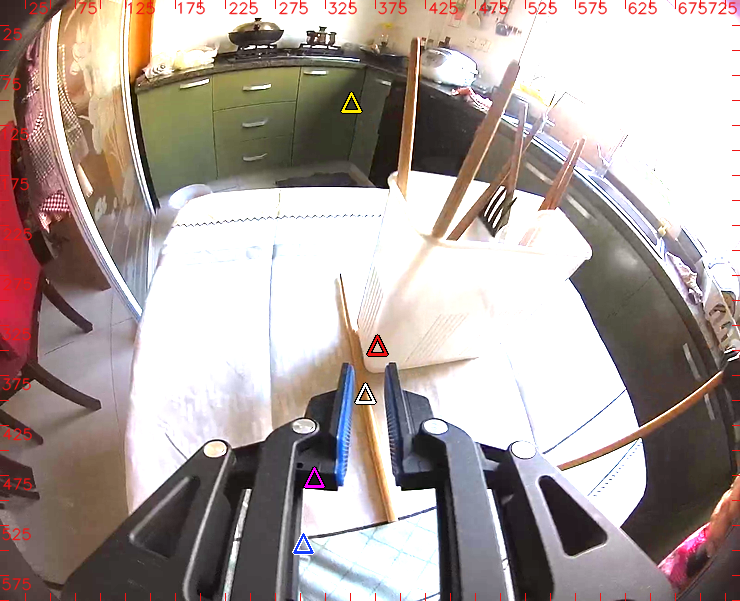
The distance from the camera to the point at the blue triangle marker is 14.8 cm.
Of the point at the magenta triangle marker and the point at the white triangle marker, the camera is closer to the point at the magenta triangle marker.
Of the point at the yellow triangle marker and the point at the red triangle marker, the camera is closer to the point at the red triangle marker.
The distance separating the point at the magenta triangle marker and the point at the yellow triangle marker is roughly 183.0 cm.
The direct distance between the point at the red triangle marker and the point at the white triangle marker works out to 5.3 cm.
